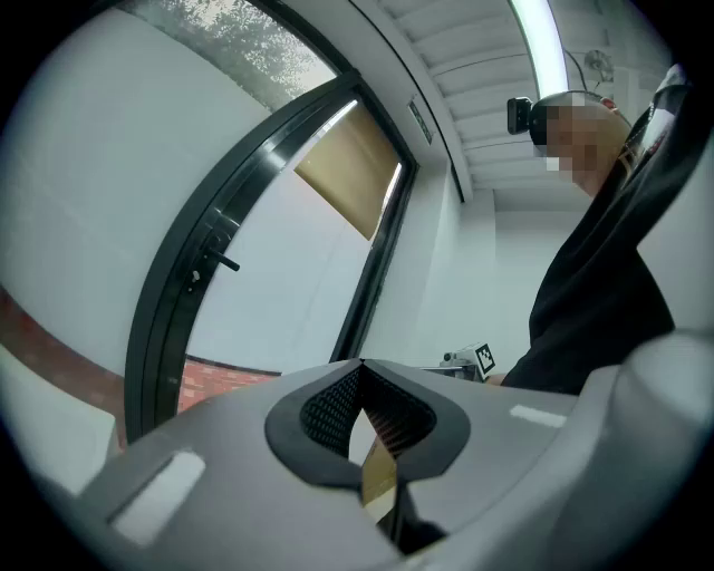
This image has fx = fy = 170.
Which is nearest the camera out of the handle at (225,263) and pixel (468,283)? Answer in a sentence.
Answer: Checking the handle at (225,263) against pixel (468,283), the one with less depth is the handle at (225,263).
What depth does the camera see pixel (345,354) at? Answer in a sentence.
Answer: In this image, the depth of pixel (345,354) is roughly 88.1 cm.
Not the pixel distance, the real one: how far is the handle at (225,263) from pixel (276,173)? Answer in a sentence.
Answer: The estimated distance from pixel (276,173) to the handle at (225,263) is 39.4 cm.
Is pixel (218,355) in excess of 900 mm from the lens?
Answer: no
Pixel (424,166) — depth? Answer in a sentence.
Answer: Pixel (424,166) lies at roughly 119.0 cm from the camera.
